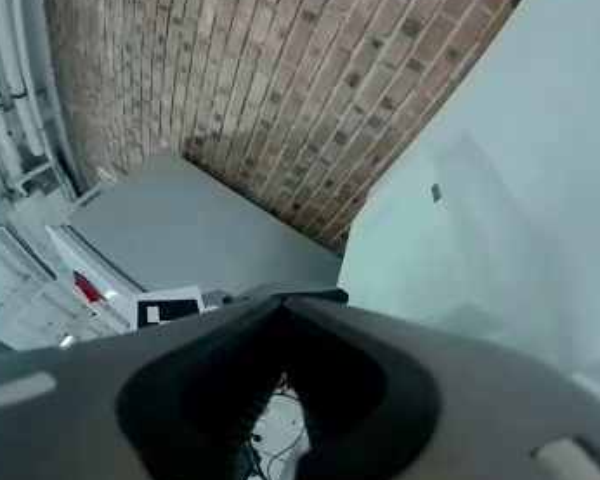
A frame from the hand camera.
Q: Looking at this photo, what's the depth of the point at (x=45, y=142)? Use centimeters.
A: Somewhere near 117.5 centimeters.
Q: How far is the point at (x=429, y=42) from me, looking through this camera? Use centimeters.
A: The camera is 45.3 centimeters from the point at (x=429, y=42).
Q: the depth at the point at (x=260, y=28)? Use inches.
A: Looks like 21.2 inches.
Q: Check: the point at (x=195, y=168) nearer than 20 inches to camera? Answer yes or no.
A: no
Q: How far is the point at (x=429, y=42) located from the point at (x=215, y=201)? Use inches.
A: About 32.8 inches apart.
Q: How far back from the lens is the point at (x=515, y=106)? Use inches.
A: Depth: 11.3 inches.
